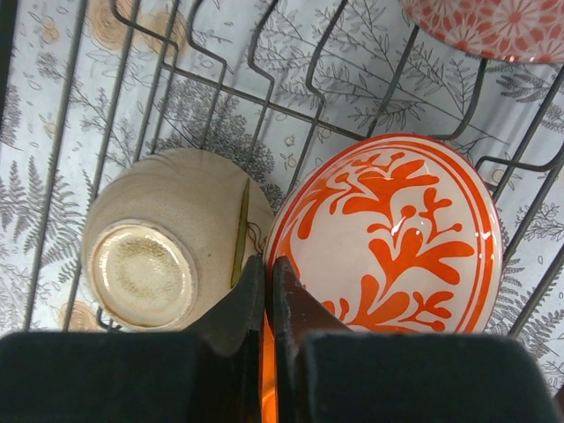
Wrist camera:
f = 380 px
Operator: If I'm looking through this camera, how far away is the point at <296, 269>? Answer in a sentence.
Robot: The point at <296, 269> has a depth from the camera of 150 mm.
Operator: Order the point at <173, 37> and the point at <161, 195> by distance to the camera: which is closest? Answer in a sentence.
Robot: Of the point at <161, 195> and the point at <173, 37>, the one nearer the lens is the point at <161, 195>.
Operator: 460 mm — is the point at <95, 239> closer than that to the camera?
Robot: Yes
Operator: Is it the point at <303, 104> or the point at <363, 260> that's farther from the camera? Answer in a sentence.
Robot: Comparing how far the point at <303, 104> and the point at <363, 260> are from the camera, the farther is the point at <303, 104>.
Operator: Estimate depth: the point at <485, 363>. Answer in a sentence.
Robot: From where the picture was taken, the point at <485, 363> is about 32 mm away.
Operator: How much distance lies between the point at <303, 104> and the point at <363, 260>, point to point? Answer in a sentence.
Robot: The estimated distance from the point at <363, 260> to the point at <303, 104> is 121 mm.
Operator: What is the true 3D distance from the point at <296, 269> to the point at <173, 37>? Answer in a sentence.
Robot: The distance of the point at <296, 269> from the point at <173, 37> is about 184 mm.
